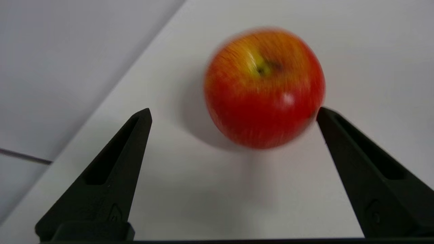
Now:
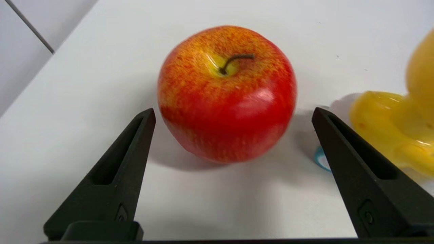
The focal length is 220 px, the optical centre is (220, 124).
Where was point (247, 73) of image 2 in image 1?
moved
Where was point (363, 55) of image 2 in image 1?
out of view
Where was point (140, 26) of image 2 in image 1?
out of view
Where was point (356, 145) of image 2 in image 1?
on the gripper
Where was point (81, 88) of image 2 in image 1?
out of view
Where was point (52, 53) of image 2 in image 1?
out of view
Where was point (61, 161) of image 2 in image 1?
out of view
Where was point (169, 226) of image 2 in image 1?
[330, 17]
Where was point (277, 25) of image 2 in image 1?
out of view
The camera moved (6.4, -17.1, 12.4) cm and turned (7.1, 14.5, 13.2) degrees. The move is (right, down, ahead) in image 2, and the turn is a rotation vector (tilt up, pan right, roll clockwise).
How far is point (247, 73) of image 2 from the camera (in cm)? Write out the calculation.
Same point in image 1: it moved, so can't triangulate
Estimated depth ≈ 10.7 cm
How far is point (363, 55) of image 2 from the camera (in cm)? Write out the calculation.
Same point in image 1: out of view, so can't triangulate
Estimated depth ≈ 21.3 cm
